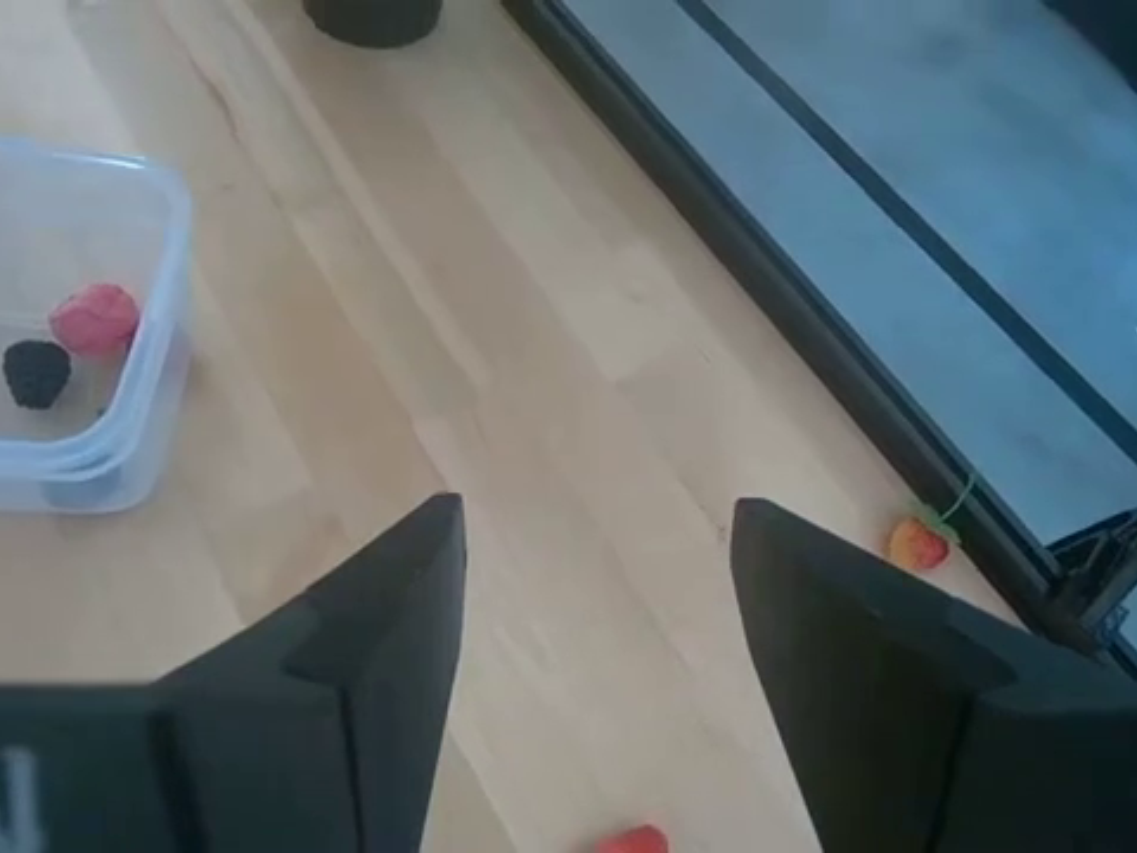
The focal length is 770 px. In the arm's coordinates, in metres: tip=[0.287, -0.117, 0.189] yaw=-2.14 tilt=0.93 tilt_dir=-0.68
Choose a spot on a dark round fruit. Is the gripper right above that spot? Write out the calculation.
Dark round fruit: pixel (36, 358)
Going straight down, the gripper lands at: (473, 767)
Error right in the picture: about -0.183 m
Error up in the picture: about 0.141 m
Picture right, in the arm's axes = (cos(yaw), sin(yaw)) = (cos(-2.14), sin(-2.14)) = (-0.539, -0.842)
Picture up, in the arm's axes = (-sin(yaw), cos(yaw)) = (0.842, -0.539)
Move = error right * picture right + error up * picture up = -0.183 * (-0.539, -0.842) + 0.141 * (0.842, -0.539) = (0.217, 0.078) m
Goal = tip + move = (0.287, -0.117) + (0.217, 0.078) = (0.504, -0.039) m
Length of the move = sqrt(0.217^2 + 0.078^2) = 0.231 m
Lined up (within 0.02 m)? 0.231 >= 0.02, so no
